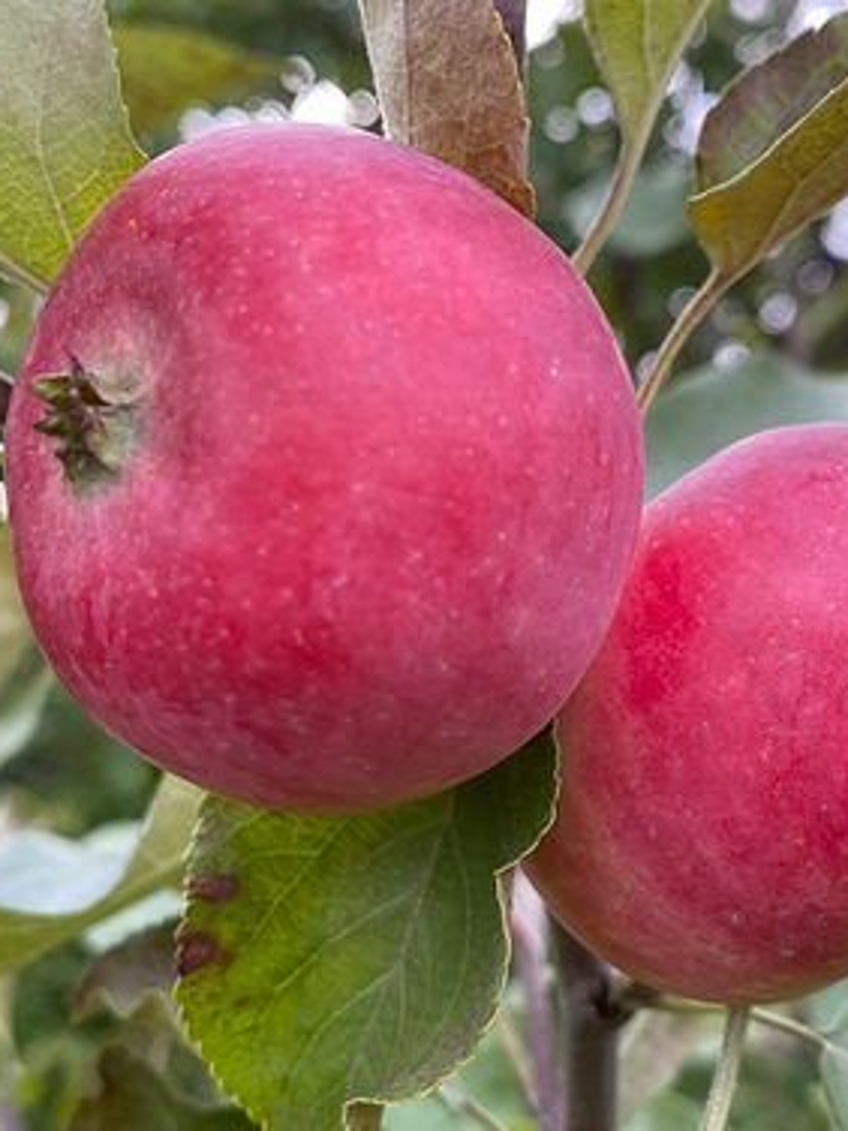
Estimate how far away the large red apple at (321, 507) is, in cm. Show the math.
Opposite edges: (321, 126), (321, 811)
Real span ≈ 5.3 cm
Span in the image = 811 − 126 = 685 px
Focal length ≈ 2150 px
Depth = focal length × real span / span in the image = 2150 × 5.3 / 685 = 16.6 cm
